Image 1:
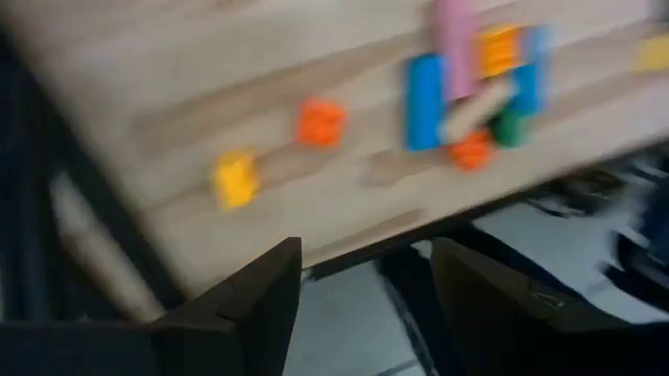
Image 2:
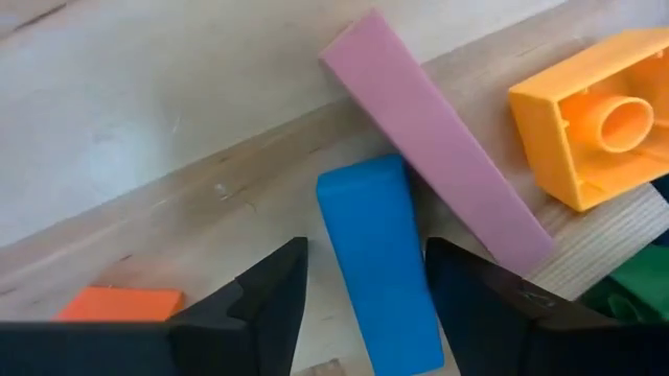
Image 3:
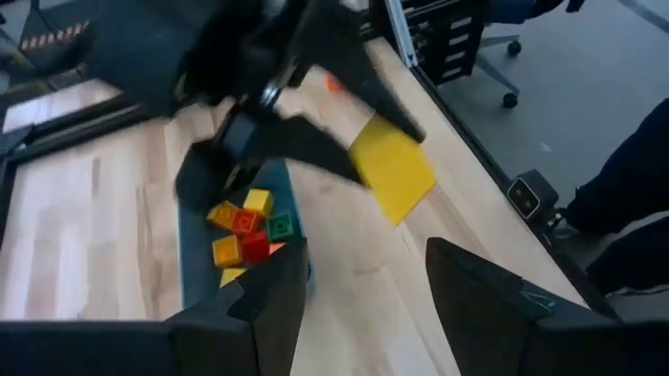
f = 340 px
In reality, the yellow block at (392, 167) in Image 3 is 32 mm wide.
